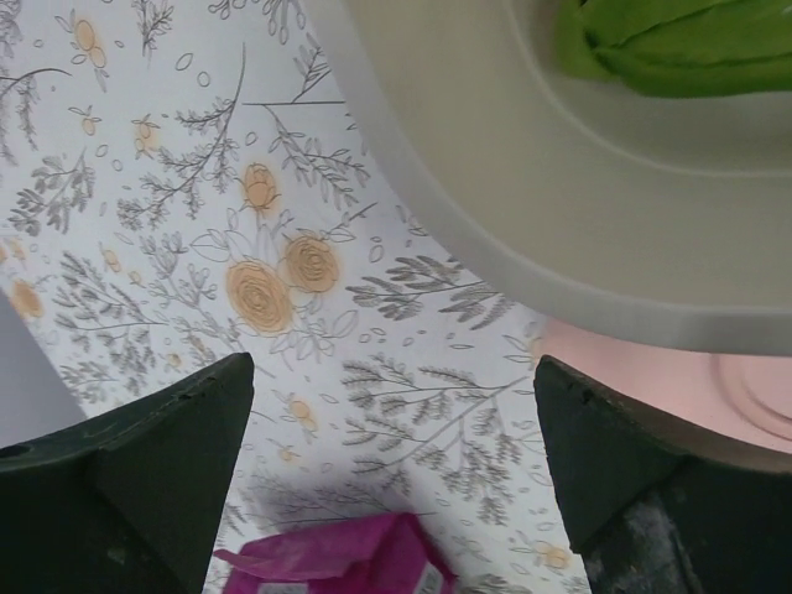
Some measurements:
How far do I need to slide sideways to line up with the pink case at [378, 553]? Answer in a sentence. I'd say 7 mm left.
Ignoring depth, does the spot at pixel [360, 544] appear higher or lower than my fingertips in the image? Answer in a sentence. In the image, the spot at pixel [360, 544] appears lower than the fingertips.
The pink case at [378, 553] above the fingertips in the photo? No.
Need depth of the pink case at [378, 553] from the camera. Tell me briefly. About 224 mm.
